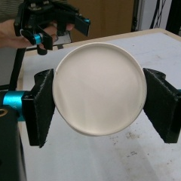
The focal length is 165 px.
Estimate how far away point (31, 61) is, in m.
0.51
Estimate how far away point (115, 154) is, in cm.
24.3
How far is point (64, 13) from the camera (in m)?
0.31
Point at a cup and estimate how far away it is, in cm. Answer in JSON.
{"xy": [99, 88], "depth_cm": 9.6}
